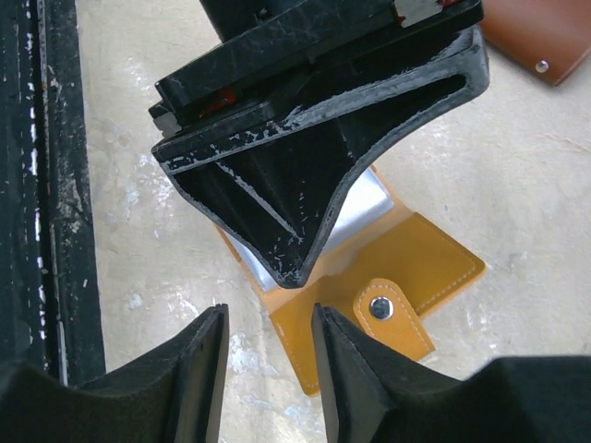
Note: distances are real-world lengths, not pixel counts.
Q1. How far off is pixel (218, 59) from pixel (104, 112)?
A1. 19.9 cm

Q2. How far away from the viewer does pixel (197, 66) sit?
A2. 11.6 cm

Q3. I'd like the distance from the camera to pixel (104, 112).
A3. 27.4 cm

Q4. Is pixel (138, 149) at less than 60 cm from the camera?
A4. Yes

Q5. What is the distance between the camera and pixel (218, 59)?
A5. 11.2 cm

